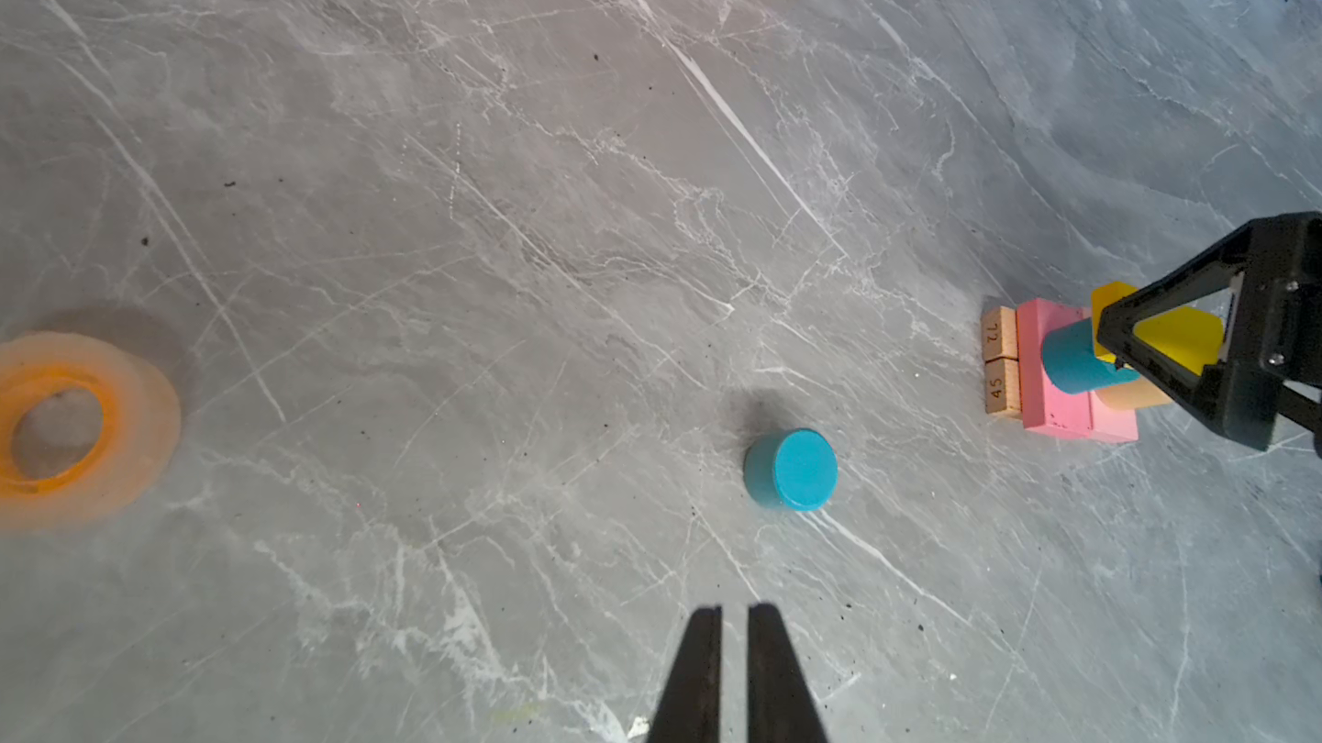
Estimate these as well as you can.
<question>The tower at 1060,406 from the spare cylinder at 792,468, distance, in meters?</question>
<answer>0.144 m</answer>
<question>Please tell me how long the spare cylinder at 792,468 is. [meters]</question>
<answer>0.038 m</answer>
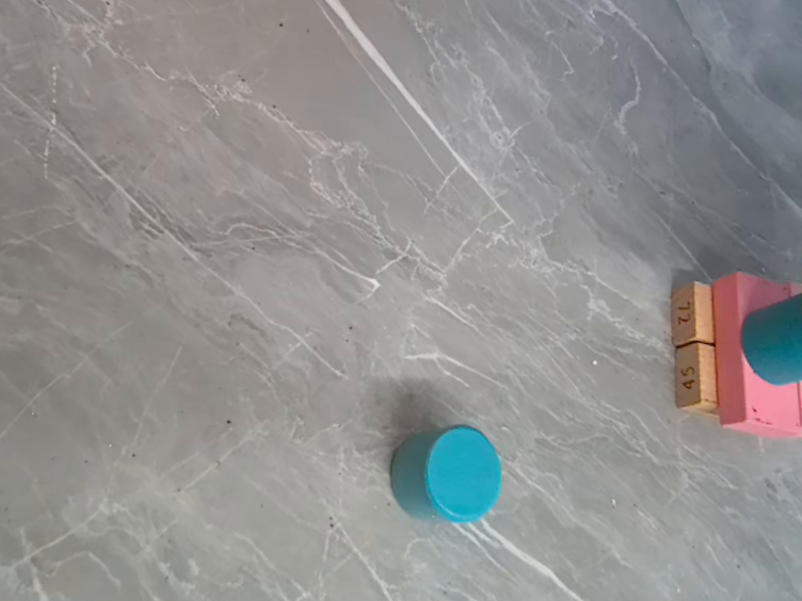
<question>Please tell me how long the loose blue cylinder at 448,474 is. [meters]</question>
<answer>0.039 m</answer>
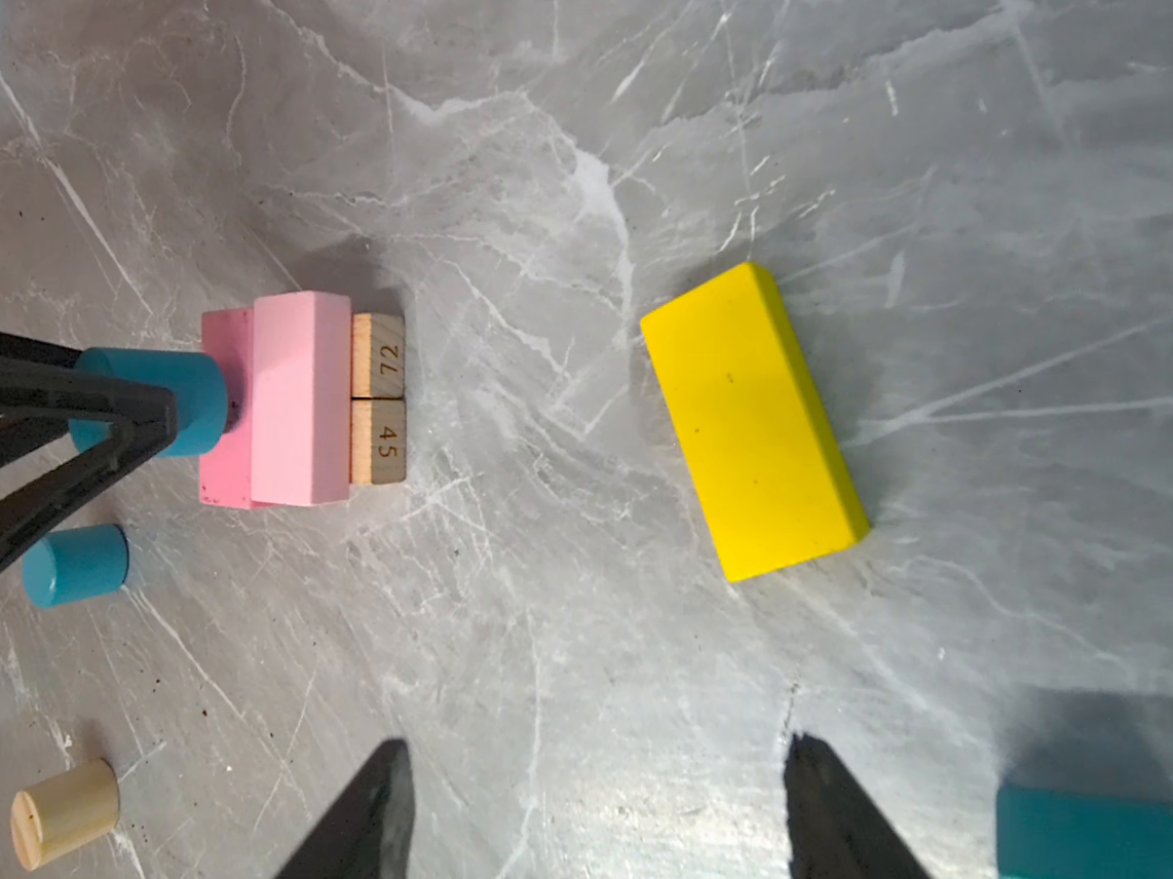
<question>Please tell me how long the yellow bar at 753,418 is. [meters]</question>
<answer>0.060 m</answer>
